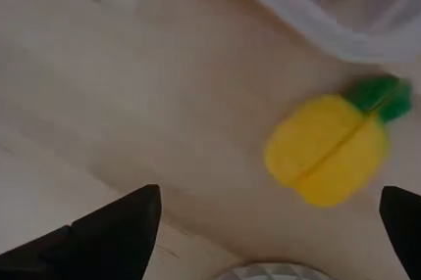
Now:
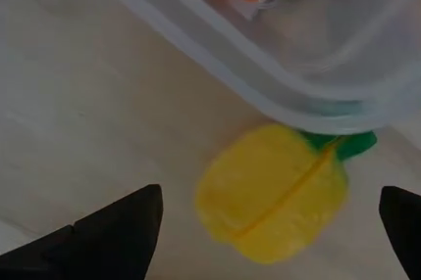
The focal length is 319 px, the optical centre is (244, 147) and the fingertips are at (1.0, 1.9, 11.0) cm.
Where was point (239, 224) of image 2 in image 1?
[300, 170]
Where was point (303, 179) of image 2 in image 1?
[352, 133]
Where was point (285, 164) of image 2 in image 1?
[334, 126]
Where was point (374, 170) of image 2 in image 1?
[412, 136]
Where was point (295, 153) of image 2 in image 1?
[342, 116]
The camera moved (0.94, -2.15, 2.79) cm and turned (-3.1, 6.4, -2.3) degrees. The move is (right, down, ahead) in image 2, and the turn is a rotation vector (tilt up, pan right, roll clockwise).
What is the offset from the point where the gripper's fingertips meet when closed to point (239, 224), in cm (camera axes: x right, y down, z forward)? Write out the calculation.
Match in image 1: (300, 170)
Lens distortion: small
With the camera's turn undone = (300, 170) rotated by (3.1, -6.4, 2.3) degrees = (263, 154)
Disparity in y = 154 - 224 = -70 px
Pixels from centre = 154 - 147 = 7 px
Depth = (focal length * move down - pixels from centre * move ahead) / disparity = (319 * (-2.15) - 7 * 2.79) / (-70) = (-685.85 - 19.53) / (-70) = -705.38 / (-70) = 10.1 cm
Right of the camera = (x - centre x) * depth / focal length = (239 - 244) * 10.1 / 319 = -0.2 cm
Down from the camera = (y - centre y) * depth / focal length = (224 - 147) * 10.1 / 319 = 2.4 cm
From the fingertips = (right, down, depth) - fingertips = (-0.2, 2.4, 10.1) - (1.0, 1.9, 11.0) = (-1.2, 0.5, -0.9) cm
Between the fingers? yes
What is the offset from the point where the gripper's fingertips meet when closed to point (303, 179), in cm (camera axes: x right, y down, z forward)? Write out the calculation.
Match in image 1: (352, 133)
Lens distortion: small
With the camera's turn undone = (352, 133) rotated by (3.1, -6.4, 2.3) degrees = (315, 120)
Disparity in y = 120 - 179 = -59 px
Pixels from centre = 120 - 147 = -27 px
Depth = (focal length * move down - pixels from centre * move ahead) / disparity = (319 * (-2.15) - (-27) * 2.79) / (-59) = (-685.85 - (-75.33)) / (-59) = -610.52 / (-59) = 10.3 cm
Right of the camera = (x - centre x) * depth / focal length = (303 - 244) * 10.3 / 319 = 1.9 cm
Down from the camera = (y - centre y) * depth / focal length = (179 - 147) * 10.3 / 319 = 1.0 cm
From the fingertips = (right, down, depth) - fingertips = (1.9, 1.0, 10.3) - (1.0, 1.9, 11.0) = (0.9, -0.9, -0.7) cm
Between the fingers? yes
